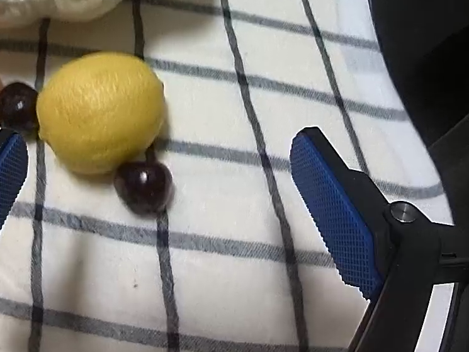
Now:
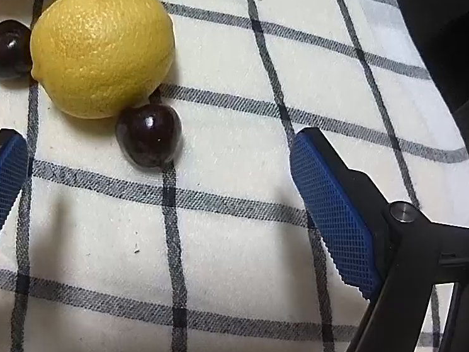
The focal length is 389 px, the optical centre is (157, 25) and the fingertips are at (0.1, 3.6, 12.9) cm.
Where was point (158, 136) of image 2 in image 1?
[152, 189]
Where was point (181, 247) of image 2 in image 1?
[174, 281]
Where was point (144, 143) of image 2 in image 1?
[139, 195]
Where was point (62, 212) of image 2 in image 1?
[69, 251]
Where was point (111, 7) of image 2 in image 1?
[107, 81]
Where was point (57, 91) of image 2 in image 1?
[62, 151]
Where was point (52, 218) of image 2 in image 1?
[61, 257]
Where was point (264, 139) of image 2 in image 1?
[248, 185]
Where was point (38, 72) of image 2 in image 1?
[45, 134]
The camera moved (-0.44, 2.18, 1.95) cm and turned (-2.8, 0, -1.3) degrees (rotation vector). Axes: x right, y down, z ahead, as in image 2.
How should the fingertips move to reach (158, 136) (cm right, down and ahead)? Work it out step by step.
Match in image 1: (152, 189)
Lens distortion: too large to triangulate
Estimated depth ≈ 14.5 cm
Right of the camera = (x − centre x) × depth ÷ focal length = (158 − 157) × 14.5 ÷ 389 = 0.0 cm
Down from the camera = (y − centre y) × depth ÷ focal length = (136 − 25) × 14.5 ÷ 389 = 4.1 cm
Offset = (right, down, depth) − fingertips = (0.0, 4.1, 14.5) − (0.1, 3.6, 12.9) = (-0.1, 0.5, 1.6) cm
Between the fingers? maybe
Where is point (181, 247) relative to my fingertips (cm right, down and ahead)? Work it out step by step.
Match in image 1: (174, 281)
Lens distortion: too large to triangulate
Estimated depth ≈ 13.6 cm
Right of the camera ≈ 0.9 cm
Down from the camera ≈ 8.8 cm
Offset = (right, down, depth) − fingertips = (0.9, 8.8, 13.6) − (0.1, 3.6, 12.9) = (0.8, 5.2, 0.7) cm
Between the fingers? no
